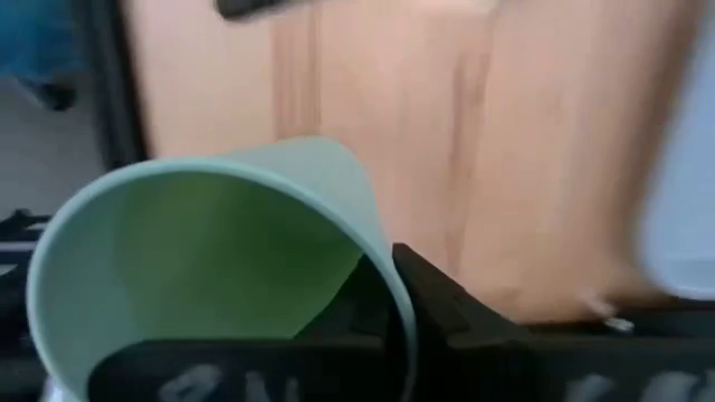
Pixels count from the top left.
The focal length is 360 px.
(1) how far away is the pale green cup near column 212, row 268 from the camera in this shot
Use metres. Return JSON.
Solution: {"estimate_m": 0.125}
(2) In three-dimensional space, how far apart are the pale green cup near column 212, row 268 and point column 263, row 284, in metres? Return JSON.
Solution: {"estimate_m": 0.020}
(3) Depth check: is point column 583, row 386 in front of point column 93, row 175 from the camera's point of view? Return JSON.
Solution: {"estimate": true}
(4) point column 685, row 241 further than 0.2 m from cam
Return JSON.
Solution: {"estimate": true}
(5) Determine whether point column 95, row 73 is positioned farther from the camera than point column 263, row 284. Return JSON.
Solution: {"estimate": true}
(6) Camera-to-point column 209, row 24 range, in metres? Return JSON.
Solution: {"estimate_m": 0.178}
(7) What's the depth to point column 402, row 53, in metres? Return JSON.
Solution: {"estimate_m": 0.191}
